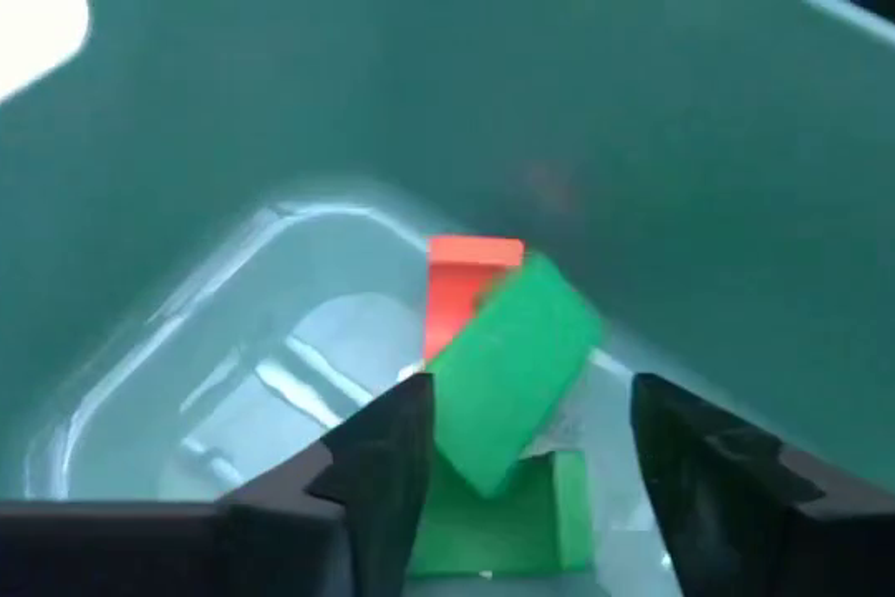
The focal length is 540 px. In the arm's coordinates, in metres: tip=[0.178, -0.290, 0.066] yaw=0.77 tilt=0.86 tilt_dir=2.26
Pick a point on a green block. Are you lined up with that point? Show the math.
Green block: pixel (512, 373)
Going straight down, the gripper lands at: (521, 415)
Gap right in the image ≈ -0.002 m
Gap up in the image ≈ 0.010 m
Image right, in the arm's axes = (cos(yaw), sin(yaw)) = (cos(0.77), sin(0.77)) = (0.718, 0.696)
Image up, in the arm's axes = (-sin(yaw), cos(yaw)) = (-0.696, 0.718)
Move = gap right × image right + gap up × image up = -0.002 × (0.718, 0.696) + 0.010 × (-0.696, 0.718) = (-0.008, 0.006) m
New position = tip + move = (0.178, -0.290) + (-0.008, 0.006) = (0.170, -0.284) m
Length of the move = √((-0.008)² + 0.006²) = 0.010 m
Lined up (within 0.02 m)? 0.010 < 0.02, so yes
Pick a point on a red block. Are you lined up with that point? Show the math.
Red block: pixel (471, 291)
Going straight down, the gripper lands at: (521, 415)
Gap right in the image ≈ -0.011 m
Gap up in the image ≈ 0.039 m
Image right, in the arm's axes = (cos(yaw), sin(yaw)) = (cos(0.77), sin(0.77)) = (0.718, 0.696)
Image up, in the arm's axes = (-sin(yaw), cos(yaw)) = (-0.696, 0.718)
Move = gap right × image right + gap up × image up = -0.011 × (0.718, 0.696) + 0.039 × (-0.696, 0.718) = (-0.035, 0.020) m
New position = tip + move = (0.178, -0.290) + (-0.035, 0.020) = (0.143, -0.270) m
Length of the move = √((-0.035)² + 0.020²) = 0.040 m
Lined up (within 0.02 m)? 0.040 ≥ 0.02, so no
